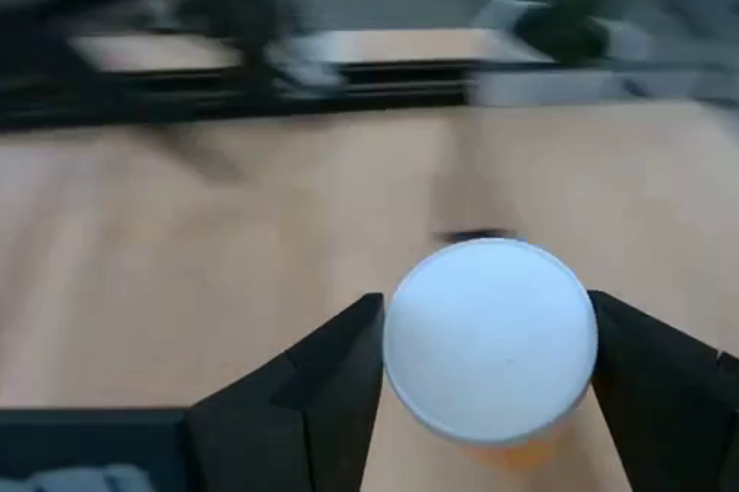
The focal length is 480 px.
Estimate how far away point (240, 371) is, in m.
0.345
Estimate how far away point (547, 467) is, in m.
0.322
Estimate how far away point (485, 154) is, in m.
0.524
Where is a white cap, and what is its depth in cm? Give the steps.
Pixel: (489, 324)
Edges: (489, 240), (489, 442)
Apparent span = 442 - 240 = 202 px
True span ~ 4.2 cm
Distance = focal length * true span / apparent span = 480 * 4.2 / 202 = 10.0 cm
